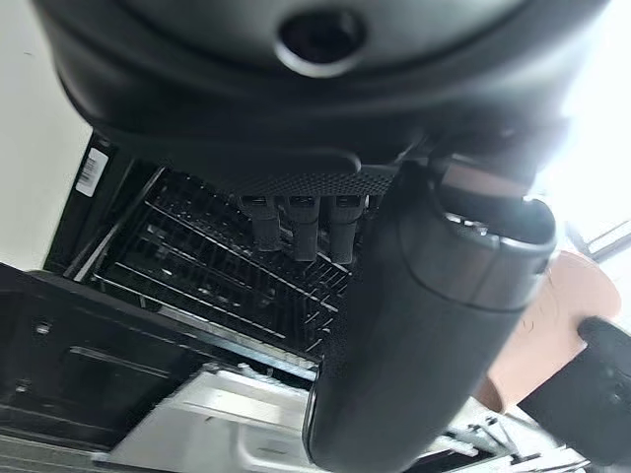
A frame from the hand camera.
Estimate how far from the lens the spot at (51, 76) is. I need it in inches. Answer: 10.0
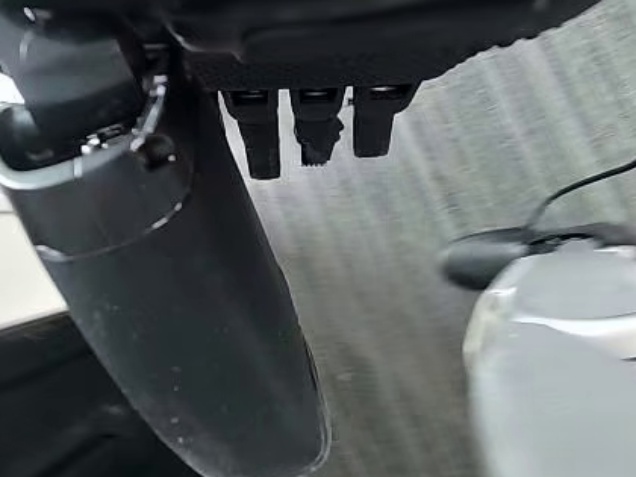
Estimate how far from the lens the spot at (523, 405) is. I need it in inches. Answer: 7.1
